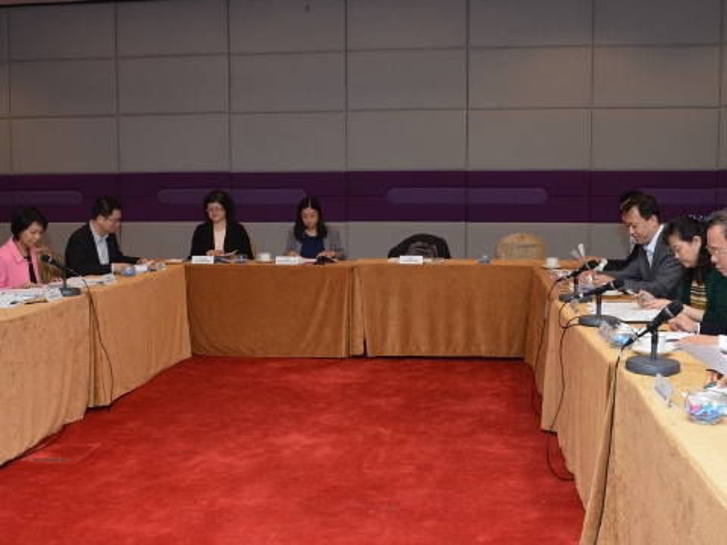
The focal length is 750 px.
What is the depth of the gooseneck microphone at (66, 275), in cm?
405.3
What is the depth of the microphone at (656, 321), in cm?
233.8
